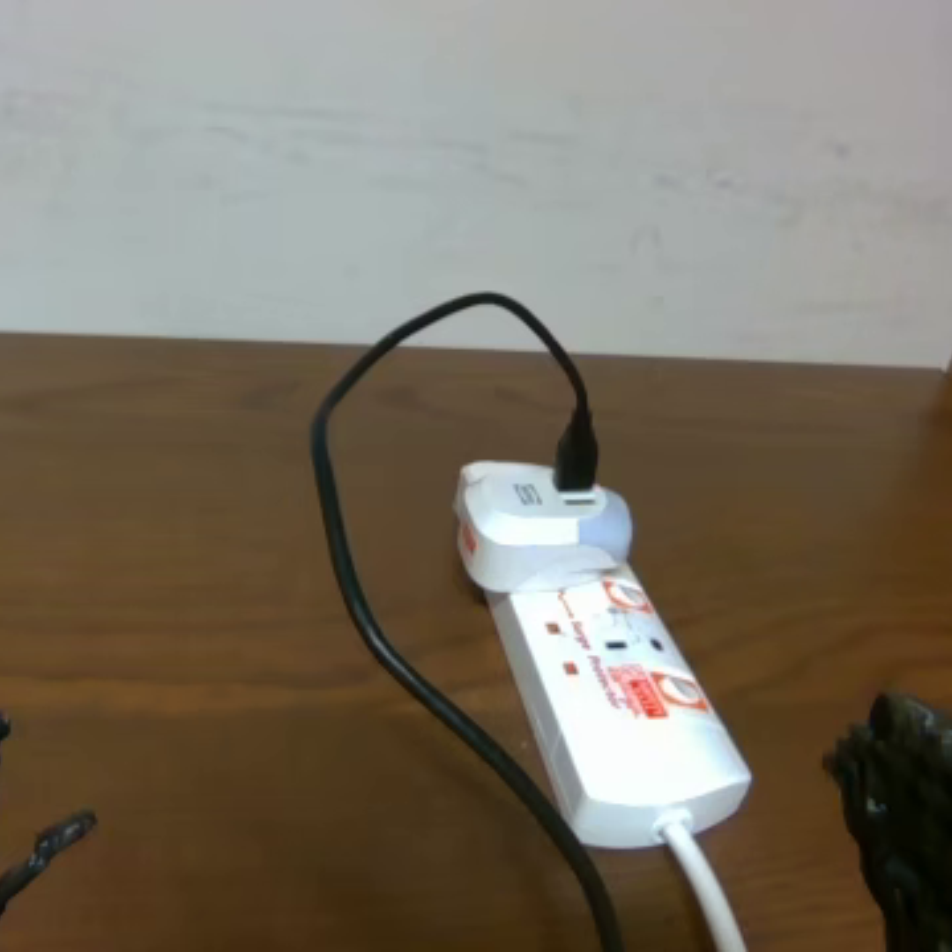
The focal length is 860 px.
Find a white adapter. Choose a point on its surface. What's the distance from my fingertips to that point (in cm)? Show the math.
Where the fingertips would meet: pixel (400, 787), depth ≈ 9.5 cm
White adapter: pixel (649, 768), depth ≈ 28.3 cm
Forward = object depth - fingertip depth = 28.3 - 9.5 = 18.8 cm
Right of the fingertips ≈ 8.2 cm
Down from the fingertips ≈ 6.3 cm
Distance = sqrt(forward^2 + right^2 + down^2) = sqrt(18.8^2 + 8.2^2 + 6.3^2) = 21.5 cm
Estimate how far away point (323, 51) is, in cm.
52.6
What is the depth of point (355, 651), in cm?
35.2
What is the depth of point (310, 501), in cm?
44.5
